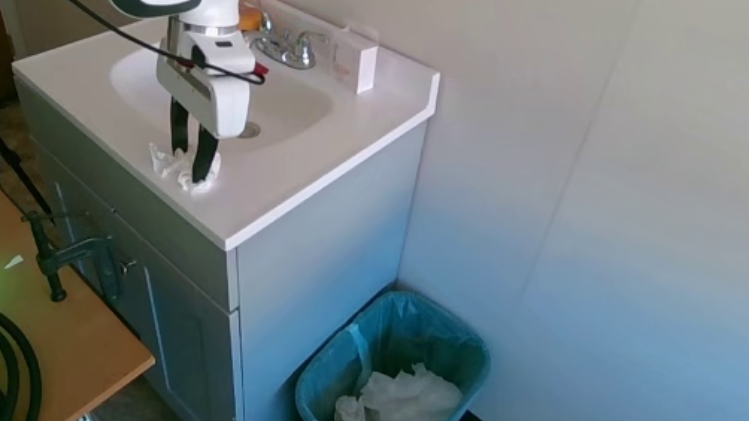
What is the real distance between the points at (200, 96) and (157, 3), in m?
0.14
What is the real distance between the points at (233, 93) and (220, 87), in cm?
1.9
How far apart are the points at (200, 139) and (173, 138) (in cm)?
8.7
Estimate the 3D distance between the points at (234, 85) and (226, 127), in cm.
5.2
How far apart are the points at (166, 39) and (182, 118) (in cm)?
11.1
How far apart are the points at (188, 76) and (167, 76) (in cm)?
6.1
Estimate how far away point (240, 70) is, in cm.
69.8
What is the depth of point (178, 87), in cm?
78.5
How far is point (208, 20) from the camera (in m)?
0.70
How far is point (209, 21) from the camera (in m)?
0.70
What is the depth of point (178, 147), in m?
0.84
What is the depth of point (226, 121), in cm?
70.3
